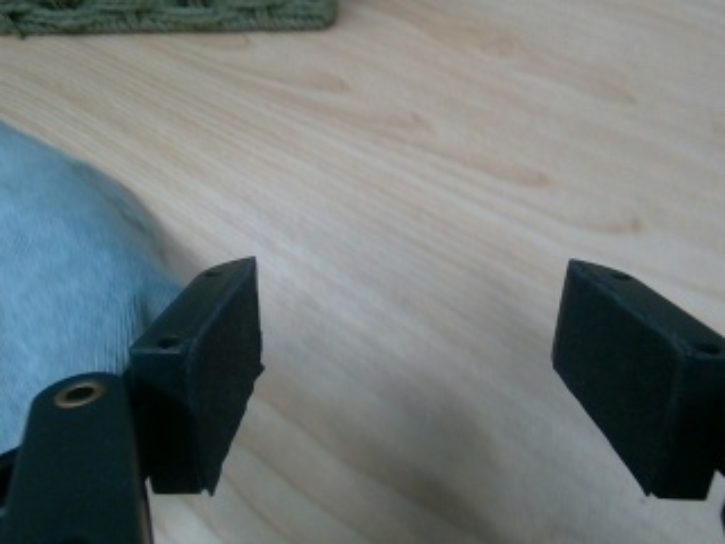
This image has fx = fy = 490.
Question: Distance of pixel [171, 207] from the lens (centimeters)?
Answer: 16.3 cm

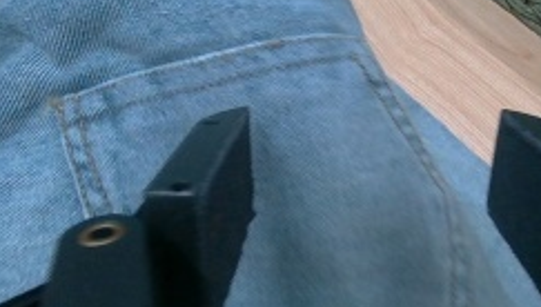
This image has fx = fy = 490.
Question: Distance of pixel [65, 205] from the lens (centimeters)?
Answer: 12.4 cm

